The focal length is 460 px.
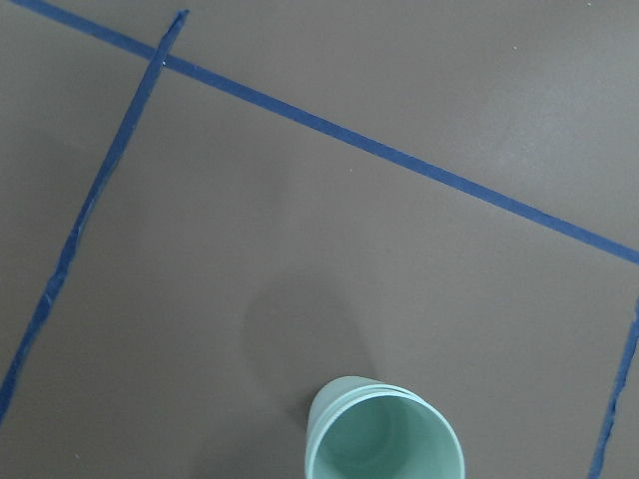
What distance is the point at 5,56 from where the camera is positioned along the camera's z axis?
31.6 cm

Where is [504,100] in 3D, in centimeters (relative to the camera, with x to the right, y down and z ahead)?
(14.0, -10.7, 35.1)

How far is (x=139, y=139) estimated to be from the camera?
32.0 cm

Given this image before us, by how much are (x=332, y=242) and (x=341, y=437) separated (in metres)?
0.13

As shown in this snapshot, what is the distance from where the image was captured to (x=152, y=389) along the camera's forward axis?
30.6 cm

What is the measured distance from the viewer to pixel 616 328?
0.34 meters

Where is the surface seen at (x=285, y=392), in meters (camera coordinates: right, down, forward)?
(-0.023, 0.103, 0.315)

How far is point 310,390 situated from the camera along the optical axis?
0.32 m

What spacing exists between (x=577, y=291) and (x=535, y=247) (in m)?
0.04

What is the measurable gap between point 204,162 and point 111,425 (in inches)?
7.29

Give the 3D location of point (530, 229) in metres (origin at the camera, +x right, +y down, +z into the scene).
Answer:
(0.157, -0.009, 0.344)

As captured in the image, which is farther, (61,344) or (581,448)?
(581,448)

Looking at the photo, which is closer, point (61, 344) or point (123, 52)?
point (61, 344)

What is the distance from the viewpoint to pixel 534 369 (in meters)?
0.34

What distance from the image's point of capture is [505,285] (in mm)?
338

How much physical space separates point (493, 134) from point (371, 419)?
0.23m

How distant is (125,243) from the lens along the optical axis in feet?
1.02

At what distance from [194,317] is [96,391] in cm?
7.8

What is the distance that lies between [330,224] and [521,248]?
0.469ft

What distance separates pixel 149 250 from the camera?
1.029 feet
